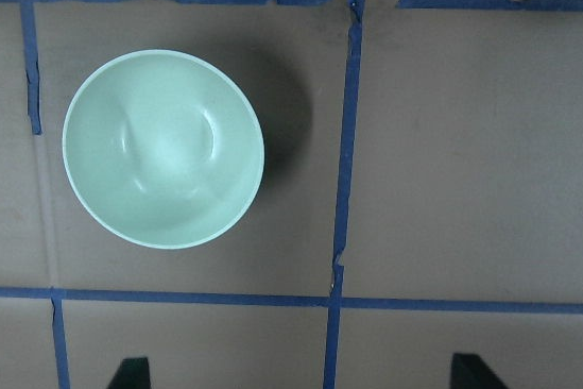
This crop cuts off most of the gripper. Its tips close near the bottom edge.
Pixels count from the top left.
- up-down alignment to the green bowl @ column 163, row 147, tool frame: 0.07 m up
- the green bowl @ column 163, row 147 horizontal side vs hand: left
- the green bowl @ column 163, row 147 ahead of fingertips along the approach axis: 0.23 m
